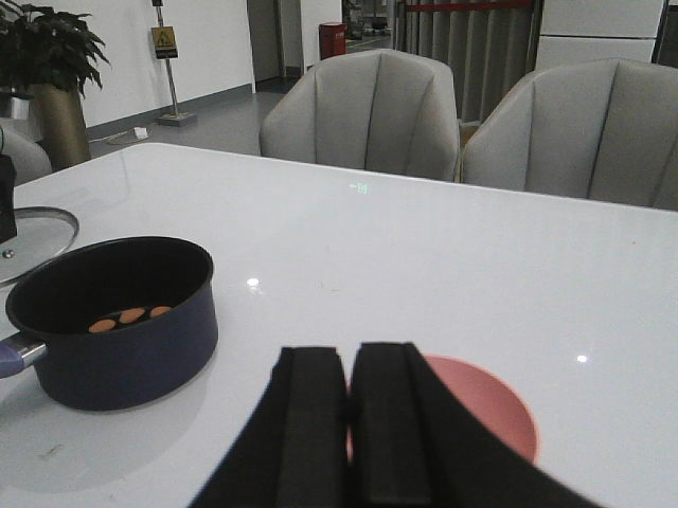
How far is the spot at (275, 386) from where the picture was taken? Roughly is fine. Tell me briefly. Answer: Seen from the camera, the spot at (275, 386) lies at a depth of 4 inches.
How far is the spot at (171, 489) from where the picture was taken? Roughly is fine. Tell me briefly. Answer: Seen from the camera, the spot at (171, 489) lies at a depth of 15 inches.
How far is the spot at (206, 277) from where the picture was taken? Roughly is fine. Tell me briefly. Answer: Seen from the camera, the spot at (206, 277) lies at a depth of 20 inches.
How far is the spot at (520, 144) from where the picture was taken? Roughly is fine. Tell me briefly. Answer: Seen from the camera, the spot at (520, 144) lies at a depth of 43 inches.
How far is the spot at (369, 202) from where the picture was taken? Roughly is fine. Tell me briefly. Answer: Seen from the camera, the spot at (369, 202) lies at a depth of 33 inches.
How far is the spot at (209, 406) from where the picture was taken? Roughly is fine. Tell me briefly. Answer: Seen from the camera, the spot at (209, 406) lies at a depth of 18 inches.
